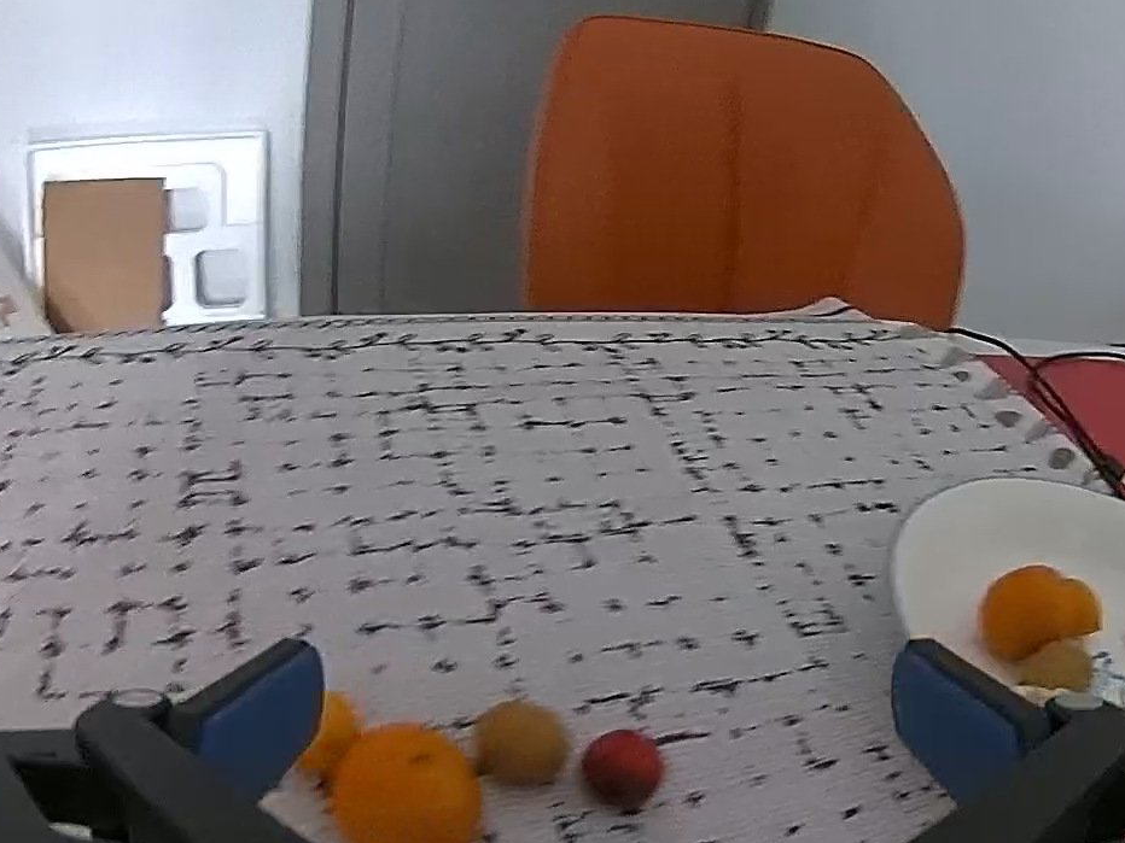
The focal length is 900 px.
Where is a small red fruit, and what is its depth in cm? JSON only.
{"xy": [623, 767], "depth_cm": 24.5}
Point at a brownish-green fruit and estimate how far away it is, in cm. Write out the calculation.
Location: (522, 742)
Edges: (473, 743), (569, 743)
Size in the image = 569 - 473 = 96 px
Real size ≈ 2.8 cm
Depth = focal length × real size / size in the image = 900 × 2.8 / 96 = 26.2 cm
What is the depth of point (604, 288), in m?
0.72
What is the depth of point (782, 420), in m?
0.46
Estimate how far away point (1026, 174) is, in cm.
111.2
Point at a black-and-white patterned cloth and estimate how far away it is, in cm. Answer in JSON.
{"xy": [404, 499], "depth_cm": 35.6}
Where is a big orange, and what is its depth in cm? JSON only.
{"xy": [404, 794], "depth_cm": 21.1}
